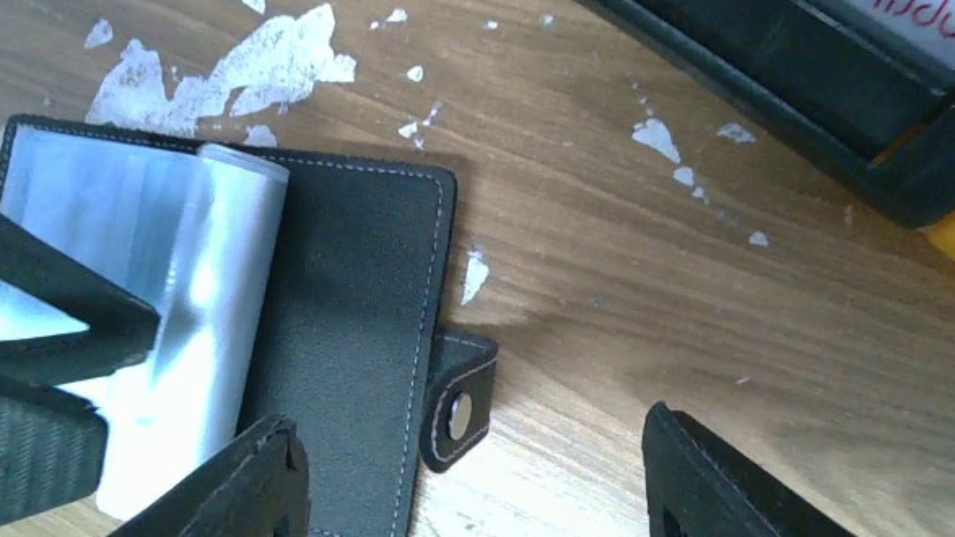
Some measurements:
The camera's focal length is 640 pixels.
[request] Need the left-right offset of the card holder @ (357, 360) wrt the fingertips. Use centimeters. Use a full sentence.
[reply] The lateral shift required before the jaws line up with the card holder @ (357, 360) is 3.2 centimeters left.
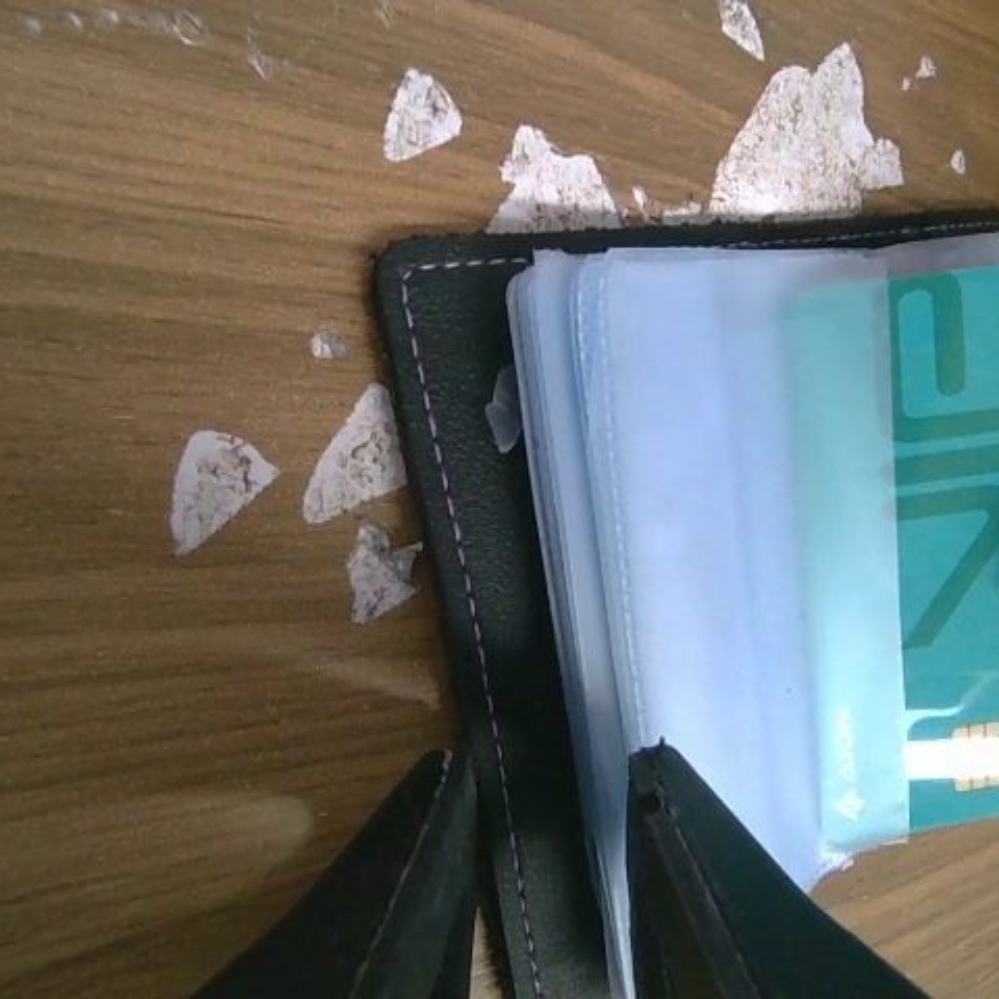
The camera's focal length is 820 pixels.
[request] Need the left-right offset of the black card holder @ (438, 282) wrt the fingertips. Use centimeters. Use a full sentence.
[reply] The lateral shift required before the jaws line up with the black card holder @ (438, 282) is 1.3 centimeters left.
